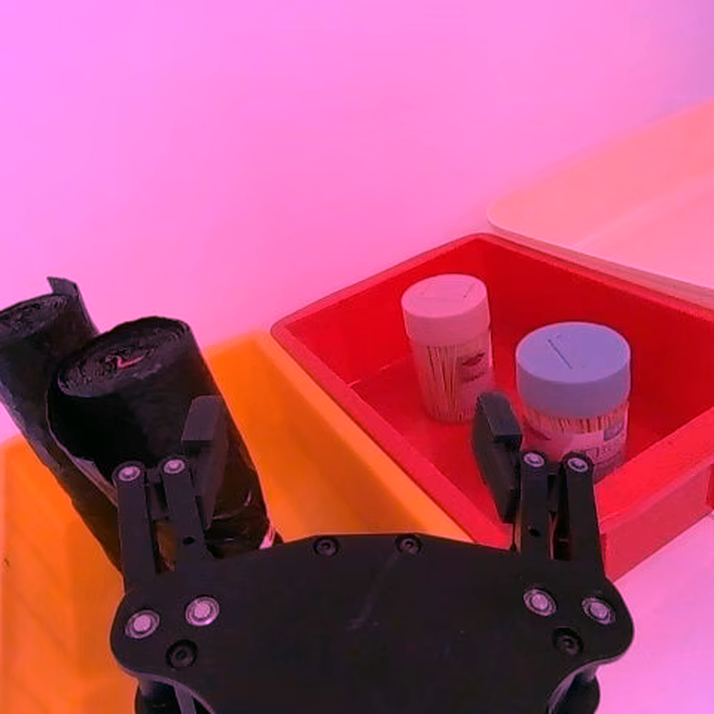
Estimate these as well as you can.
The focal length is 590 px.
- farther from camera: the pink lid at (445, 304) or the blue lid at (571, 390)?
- the pink lid
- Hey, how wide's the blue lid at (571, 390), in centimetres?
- 5.0 cm
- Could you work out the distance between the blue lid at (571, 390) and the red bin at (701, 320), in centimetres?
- 10.7 cm
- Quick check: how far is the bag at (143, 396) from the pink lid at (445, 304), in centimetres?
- 22.1 cm
